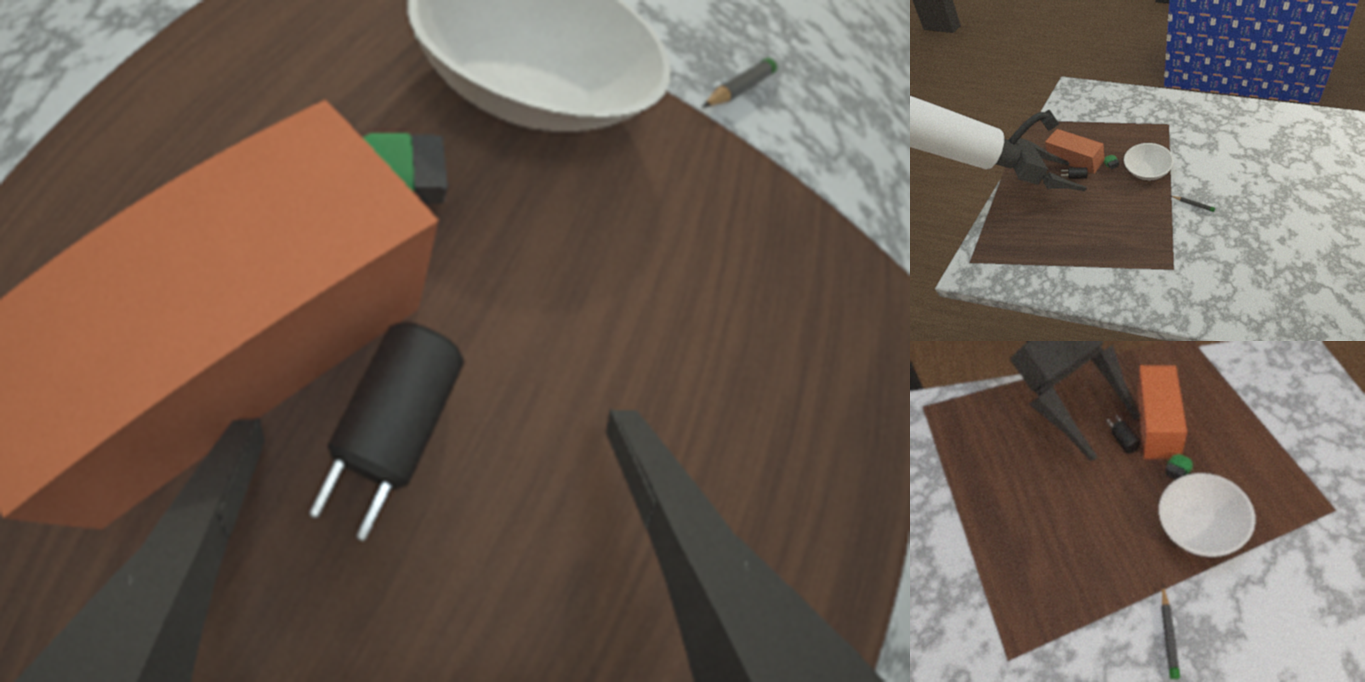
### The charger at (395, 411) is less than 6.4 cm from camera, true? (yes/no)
No

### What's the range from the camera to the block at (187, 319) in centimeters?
Approx. 9.9 cm

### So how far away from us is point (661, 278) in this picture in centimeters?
Approx. 17.9 cm

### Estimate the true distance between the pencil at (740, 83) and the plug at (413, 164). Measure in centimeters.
Approx. 18.7 cm

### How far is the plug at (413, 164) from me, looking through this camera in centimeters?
Approx. 16.1 cm

